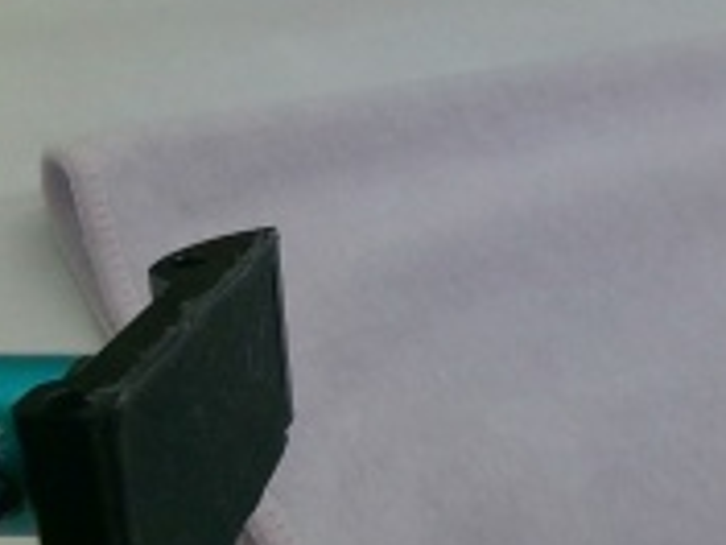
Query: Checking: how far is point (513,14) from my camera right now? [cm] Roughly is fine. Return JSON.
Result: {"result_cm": 33}
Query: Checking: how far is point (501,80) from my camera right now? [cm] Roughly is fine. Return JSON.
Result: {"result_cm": 29}
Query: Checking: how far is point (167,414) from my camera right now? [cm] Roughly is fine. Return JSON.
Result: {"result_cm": 7}
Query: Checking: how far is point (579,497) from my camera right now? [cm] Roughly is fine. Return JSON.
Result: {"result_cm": 18}
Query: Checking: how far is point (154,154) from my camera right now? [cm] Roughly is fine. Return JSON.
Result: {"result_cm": 23}
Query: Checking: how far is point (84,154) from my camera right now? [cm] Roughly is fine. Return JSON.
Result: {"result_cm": 23}
